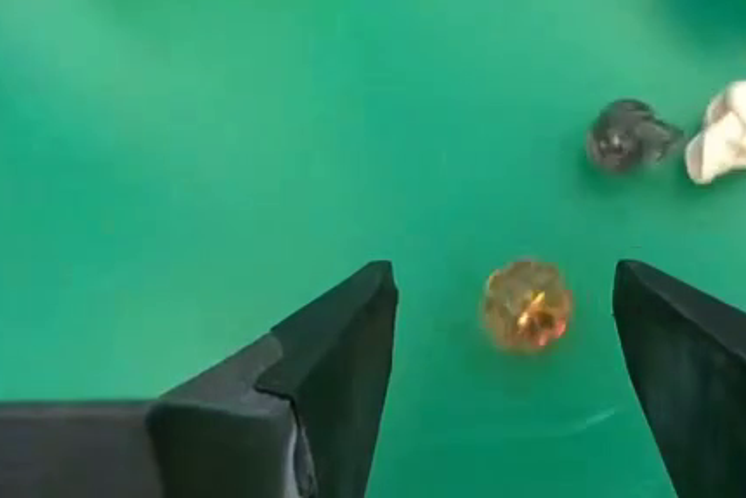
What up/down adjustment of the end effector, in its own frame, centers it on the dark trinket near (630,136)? up: 15 mm
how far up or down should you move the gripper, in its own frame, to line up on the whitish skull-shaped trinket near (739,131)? up: 17 mm
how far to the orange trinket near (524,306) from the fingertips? 36 mm
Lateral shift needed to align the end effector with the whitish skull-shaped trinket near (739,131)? right: 71 mm
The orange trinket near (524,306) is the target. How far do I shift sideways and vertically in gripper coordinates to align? right: 8 mm and down: 21 mm
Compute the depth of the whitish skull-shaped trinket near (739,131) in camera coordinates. 159 mm
